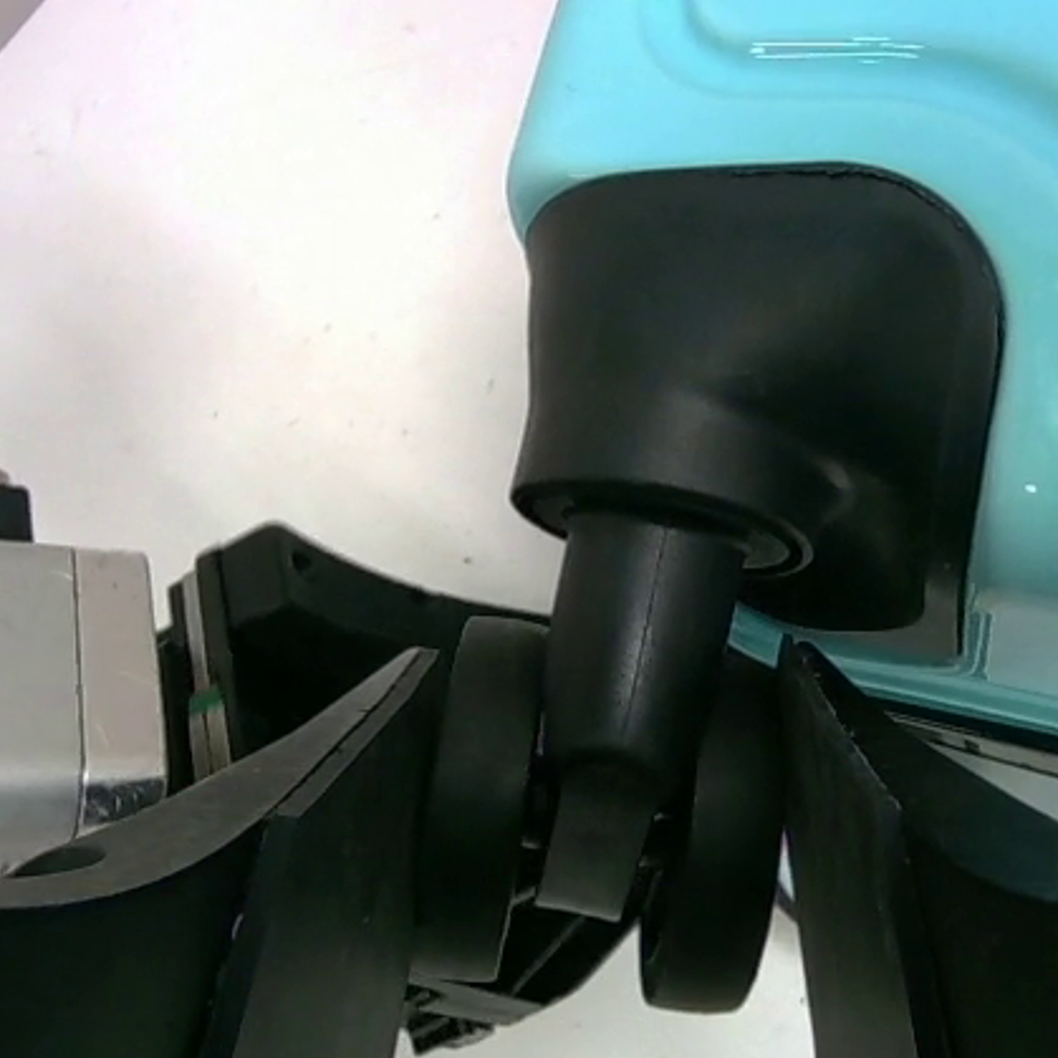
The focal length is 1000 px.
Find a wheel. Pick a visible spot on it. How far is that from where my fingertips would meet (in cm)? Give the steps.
Where the fingertips would meet: pixel (613, 661), depth: about 14.9 cm
Wheel: pixel (705, 900), depth: about 13.1 cm
Forward = object depth - fingertip depth = 13.1 - 14.9 = -1.8 cm
Right of the fingertips: about 1.3 cm
Down from the fingertips: about 2.9 cm
Straight-line distance = sqrt(forward^2 + right^2 + down^2) = sqrt((-1.8)^2 + 1.3^2 + 2.9^2) = 3.7 cm
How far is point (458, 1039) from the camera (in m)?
0.217
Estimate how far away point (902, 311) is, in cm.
12.1
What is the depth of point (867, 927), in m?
0.091
